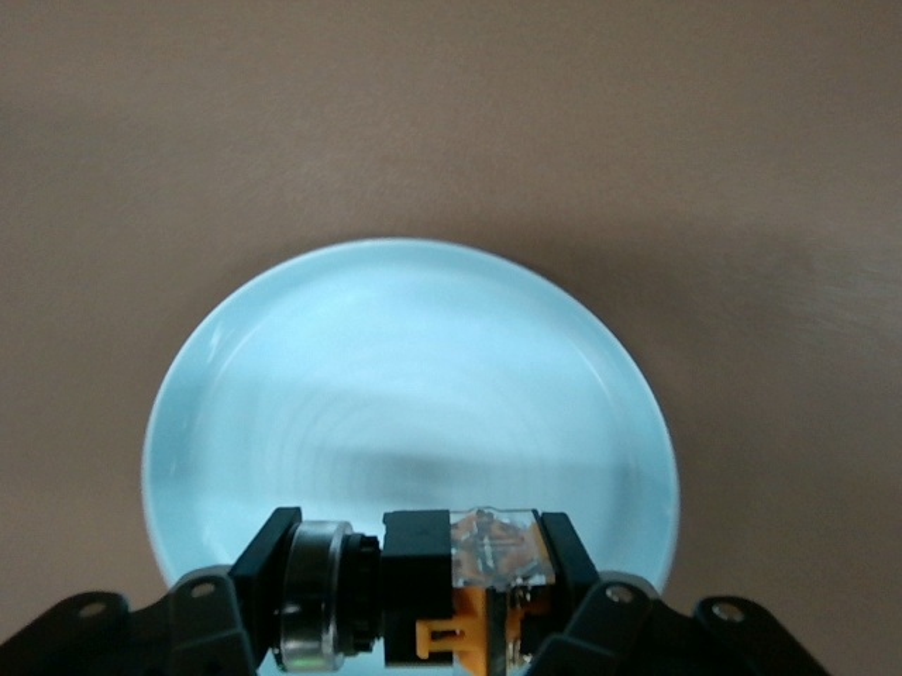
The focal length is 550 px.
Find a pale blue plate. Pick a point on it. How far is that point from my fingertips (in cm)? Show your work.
Where the fingertips would meet: pixel (421, 550), depth: about 16.4 cm
Pale blue plate: pixel (377, 376), depth: about 18.9 cm
Forward = object depth - fingertip depth = 18.9 - 16.4 = 2.5 cm
Right of the fingertips: about -1.7 cm
Down from the fingertips: about -5.1 cm
Straight-line distance = sqrt(forward^2 + right^2 + down^2) = sqrt(2.5^2 + (-1.7)^2 + (-5.1)^2) = 5.9 cm
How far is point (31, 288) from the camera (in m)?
0.199
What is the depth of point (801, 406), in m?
0.189
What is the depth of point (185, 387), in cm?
18.7
